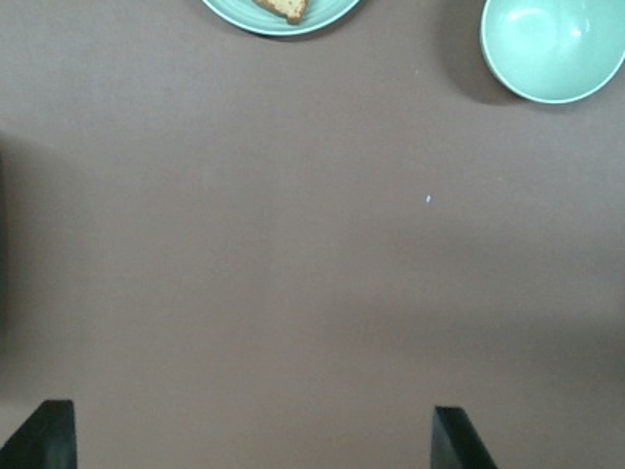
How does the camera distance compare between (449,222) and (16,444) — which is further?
(449,222)

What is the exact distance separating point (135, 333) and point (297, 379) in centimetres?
17.3

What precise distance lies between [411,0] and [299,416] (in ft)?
1.420

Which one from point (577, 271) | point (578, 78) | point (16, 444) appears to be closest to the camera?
point (16, 444)

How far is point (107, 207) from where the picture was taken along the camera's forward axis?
59.9cm

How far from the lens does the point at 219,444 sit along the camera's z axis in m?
0.639

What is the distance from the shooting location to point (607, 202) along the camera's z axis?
2.013 ft

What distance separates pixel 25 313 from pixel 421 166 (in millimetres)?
428

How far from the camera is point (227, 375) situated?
628mm

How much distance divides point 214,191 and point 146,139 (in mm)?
85

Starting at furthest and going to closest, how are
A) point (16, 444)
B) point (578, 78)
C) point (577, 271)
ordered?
point (577, 271), point (578, 78), point (16, 444)

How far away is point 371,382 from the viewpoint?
0.633 meters

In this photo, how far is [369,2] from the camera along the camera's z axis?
0.577 m

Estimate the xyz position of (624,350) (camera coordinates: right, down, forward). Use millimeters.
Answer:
(321, 120, 637)

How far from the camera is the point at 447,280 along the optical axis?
620mm

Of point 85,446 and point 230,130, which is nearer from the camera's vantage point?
point 230,130

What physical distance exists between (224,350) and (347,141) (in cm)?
24.7

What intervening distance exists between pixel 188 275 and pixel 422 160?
0.262 meters

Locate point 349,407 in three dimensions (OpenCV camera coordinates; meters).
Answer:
(0.038, 0.179, 0.637)

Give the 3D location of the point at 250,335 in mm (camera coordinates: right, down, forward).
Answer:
(-63, 103, 622)

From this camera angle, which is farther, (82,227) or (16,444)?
(82,227)

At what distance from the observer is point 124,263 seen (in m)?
0.608

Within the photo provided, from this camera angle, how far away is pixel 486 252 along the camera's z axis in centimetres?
61.7
